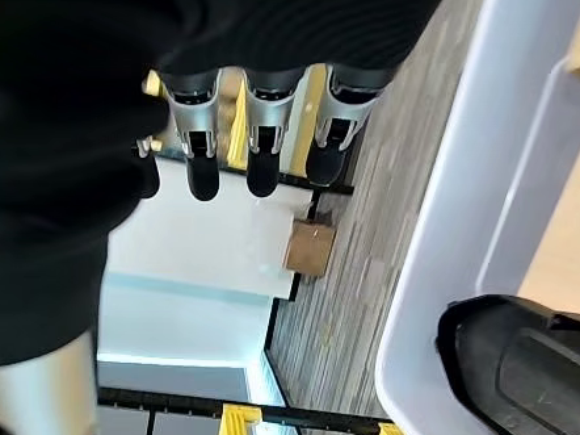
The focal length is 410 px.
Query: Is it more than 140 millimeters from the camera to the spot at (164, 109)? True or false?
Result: false
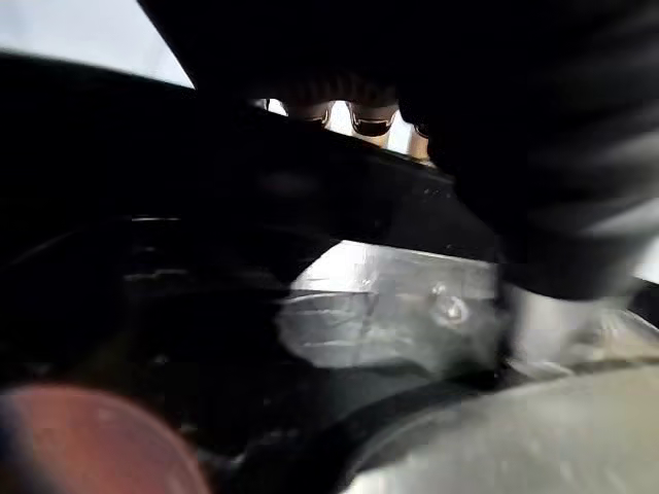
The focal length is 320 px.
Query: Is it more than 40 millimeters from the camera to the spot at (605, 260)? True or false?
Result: true
